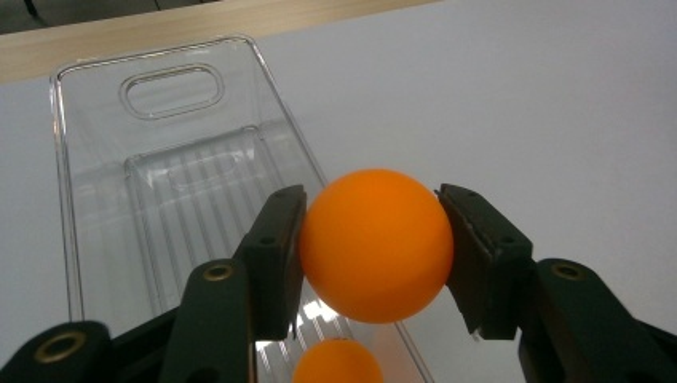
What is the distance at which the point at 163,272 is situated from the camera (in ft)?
0.636

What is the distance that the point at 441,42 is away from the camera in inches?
13.17

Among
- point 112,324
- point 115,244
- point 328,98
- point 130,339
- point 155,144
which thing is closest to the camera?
point 130,339

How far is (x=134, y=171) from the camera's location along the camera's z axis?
8.86 inches

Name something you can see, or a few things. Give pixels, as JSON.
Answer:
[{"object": "clear plastic bin", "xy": [88, 240]}]

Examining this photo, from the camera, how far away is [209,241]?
0.676ft

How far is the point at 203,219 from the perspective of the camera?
21.3 cm

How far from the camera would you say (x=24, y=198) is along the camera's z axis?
21.0 centimetres

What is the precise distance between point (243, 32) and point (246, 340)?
1.130ft

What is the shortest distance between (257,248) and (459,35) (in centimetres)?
34.7

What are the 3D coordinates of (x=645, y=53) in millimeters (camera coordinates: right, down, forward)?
(321, -145, 361)

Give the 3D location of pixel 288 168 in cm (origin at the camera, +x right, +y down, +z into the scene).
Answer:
(-3.5, -1.6, 24.0)

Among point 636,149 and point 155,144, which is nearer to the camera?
point 155,144

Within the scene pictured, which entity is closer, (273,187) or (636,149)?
(273,187)

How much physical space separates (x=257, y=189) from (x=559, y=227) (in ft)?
0.678

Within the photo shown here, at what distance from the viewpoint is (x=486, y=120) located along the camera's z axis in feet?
0.932

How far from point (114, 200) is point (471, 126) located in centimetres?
26.1

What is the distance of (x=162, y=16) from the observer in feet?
1.131
